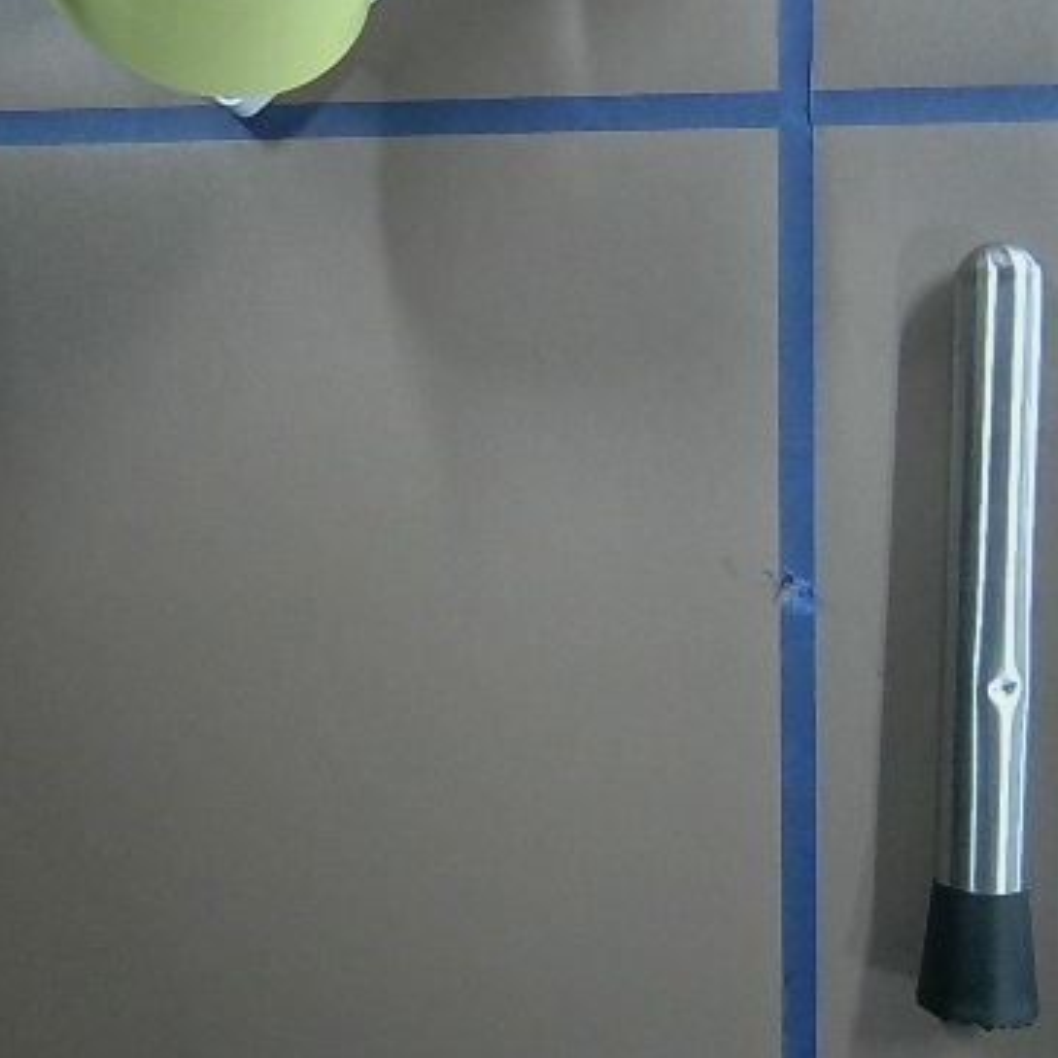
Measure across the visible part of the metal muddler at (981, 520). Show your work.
Physical size ≈ 20.5 cm
Opposite edges: (977, 1024), (984, 249)
Size in the image = √((984 − 977)² + (1024 − 249)²) = 775 px
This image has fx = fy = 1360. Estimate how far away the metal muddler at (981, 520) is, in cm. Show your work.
Distance = focal length × physical size ÷ size in the image = 1360 × 20.5 ÷ 775 = 36.0 cm
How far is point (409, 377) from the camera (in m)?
0.38
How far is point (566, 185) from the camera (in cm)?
37.8
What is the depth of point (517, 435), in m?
0.38
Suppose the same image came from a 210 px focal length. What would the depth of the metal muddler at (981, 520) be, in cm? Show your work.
Distance = focal length × physical size ÷ size in the image = 210 × 20.5 ÷ 775 = 5.6 cm
